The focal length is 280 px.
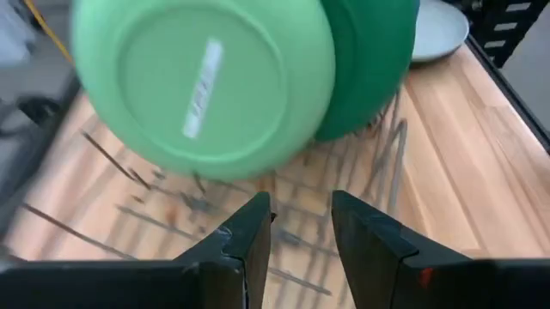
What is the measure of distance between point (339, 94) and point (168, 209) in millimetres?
253

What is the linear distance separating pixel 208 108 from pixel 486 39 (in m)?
0.717

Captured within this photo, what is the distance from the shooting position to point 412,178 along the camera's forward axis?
1.174 ft

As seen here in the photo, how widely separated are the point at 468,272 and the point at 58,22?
304.8 cm

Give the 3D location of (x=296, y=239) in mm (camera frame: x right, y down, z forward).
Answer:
(23, 96, 324)

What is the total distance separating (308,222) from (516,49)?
794 mm

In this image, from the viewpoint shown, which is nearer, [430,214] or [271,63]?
[271,63]

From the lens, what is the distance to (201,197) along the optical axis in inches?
14.31

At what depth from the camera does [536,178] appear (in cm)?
34.5

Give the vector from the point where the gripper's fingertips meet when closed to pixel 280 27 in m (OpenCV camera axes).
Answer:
(-0.007, -0.124, 0.115)

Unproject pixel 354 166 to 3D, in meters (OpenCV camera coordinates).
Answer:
(0.104, 0.012, 0.375)

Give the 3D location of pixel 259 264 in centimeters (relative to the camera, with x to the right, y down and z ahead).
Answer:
(-0.5, 3.2, 8.4)

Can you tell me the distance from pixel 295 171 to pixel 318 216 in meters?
0.071

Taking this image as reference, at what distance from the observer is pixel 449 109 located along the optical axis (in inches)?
16.52

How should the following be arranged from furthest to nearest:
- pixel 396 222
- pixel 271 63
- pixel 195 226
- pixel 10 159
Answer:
pixel 10 159 > pixel 195 226 > pixel 271 63 > pixel 396 222

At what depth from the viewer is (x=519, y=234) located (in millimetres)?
308

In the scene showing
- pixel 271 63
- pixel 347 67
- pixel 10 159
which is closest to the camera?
pixel 271 63

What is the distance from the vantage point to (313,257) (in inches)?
12.27

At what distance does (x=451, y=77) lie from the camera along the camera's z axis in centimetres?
45.8

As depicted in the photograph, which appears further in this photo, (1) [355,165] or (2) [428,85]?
(2) [428,85]

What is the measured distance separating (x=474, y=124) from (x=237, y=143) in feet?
1.150

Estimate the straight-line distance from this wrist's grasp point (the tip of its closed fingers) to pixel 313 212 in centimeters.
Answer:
24.0

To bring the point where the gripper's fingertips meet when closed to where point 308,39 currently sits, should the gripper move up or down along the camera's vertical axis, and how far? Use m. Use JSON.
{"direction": "up", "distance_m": 0.119}

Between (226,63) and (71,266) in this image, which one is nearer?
(71,266)

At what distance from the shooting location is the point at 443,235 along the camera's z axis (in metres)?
0.314

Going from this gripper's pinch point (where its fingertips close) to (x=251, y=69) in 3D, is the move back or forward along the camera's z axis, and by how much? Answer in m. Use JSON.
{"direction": "forward", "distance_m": 0.132}

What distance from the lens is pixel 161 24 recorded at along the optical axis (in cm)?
22.3
